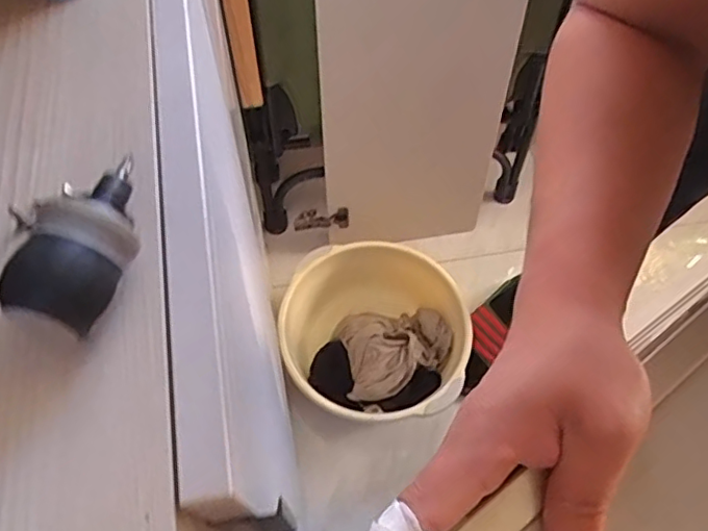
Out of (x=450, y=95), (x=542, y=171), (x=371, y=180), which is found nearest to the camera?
(x=542, y=171)

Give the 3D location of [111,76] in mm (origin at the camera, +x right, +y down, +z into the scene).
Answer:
(-120, -94, 300)

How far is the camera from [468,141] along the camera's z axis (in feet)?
3.672

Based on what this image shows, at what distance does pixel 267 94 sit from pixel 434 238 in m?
0.517

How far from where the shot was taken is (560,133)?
0.358 m

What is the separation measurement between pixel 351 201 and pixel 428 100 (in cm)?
26.2

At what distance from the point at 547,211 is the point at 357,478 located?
85.9 centimetres

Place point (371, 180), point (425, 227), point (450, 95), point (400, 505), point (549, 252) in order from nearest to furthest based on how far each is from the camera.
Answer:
point (400, 505)
point (549, 252)
point (450, 95)
point (371, 180)
point (425, 227)

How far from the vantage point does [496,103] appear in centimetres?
106.8

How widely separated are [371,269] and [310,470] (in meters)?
0.398

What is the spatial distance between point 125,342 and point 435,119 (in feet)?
2.919

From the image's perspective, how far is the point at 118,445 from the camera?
212mm

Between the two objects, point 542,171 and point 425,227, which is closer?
point 542,171

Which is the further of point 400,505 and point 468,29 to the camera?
point 468,29

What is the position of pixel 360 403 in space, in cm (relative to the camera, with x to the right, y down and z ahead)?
(1.2, 23.7, 103.7)

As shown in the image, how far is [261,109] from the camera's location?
3.294ft

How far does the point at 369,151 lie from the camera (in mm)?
1054

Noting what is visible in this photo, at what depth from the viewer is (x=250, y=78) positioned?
95.3 centimetres

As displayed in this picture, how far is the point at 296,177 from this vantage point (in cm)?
122.6

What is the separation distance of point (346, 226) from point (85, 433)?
102.8 cm

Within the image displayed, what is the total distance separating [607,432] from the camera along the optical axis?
24.4 centimetres

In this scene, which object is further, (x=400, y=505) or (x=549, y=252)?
(x=549, y=252)

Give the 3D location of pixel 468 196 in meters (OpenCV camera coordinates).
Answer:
(0.237, -0.144, 1.253)
